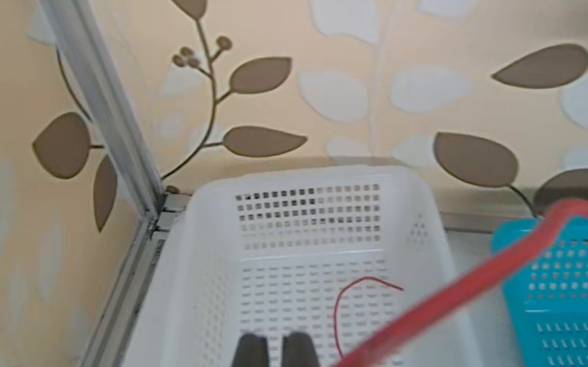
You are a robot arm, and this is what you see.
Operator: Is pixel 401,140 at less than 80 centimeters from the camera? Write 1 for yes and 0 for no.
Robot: 1
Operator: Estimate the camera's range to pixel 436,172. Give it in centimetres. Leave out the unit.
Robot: 59.1
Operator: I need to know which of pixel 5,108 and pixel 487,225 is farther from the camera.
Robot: pixel 487,225
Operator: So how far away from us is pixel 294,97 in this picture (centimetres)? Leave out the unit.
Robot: 53.3
